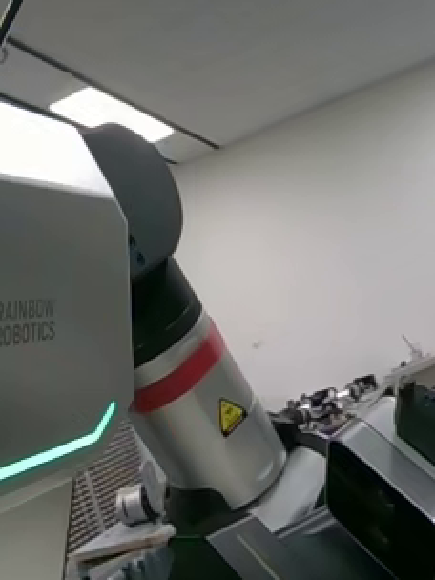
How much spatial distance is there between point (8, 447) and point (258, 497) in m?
0.246

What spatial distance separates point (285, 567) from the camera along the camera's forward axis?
0.241 metres

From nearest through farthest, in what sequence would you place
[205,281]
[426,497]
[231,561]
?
[426,497]
[231,561]
[205,281]

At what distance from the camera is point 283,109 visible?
18.250 feet

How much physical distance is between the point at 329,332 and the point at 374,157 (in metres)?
1.328

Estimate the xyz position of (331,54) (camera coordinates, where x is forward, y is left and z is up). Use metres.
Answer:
(4.803, -0.728, 1.513)

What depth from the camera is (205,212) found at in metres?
6.087

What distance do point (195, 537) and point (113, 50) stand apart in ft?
13.292

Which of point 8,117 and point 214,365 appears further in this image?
point 214,365

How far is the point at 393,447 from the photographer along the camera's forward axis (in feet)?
0.657

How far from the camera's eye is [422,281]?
5274 mm

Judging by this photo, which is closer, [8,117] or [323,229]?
[8,117]

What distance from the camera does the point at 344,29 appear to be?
4472 millimetres

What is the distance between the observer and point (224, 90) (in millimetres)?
4926

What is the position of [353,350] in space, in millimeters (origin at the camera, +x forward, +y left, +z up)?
(5462, -990, -435)

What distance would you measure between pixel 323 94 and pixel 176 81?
4.414ft

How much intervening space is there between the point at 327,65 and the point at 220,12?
1.269 metres

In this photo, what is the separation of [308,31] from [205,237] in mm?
2110

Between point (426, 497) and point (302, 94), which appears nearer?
point (426, 497)

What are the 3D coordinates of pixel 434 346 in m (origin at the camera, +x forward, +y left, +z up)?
(5.198, -1.498, -0.388)

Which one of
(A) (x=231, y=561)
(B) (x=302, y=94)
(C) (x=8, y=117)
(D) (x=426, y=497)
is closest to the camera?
(D) (x=426, y=497)

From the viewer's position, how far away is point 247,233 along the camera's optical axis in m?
5.909

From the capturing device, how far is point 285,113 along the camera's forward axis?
222.64 inches
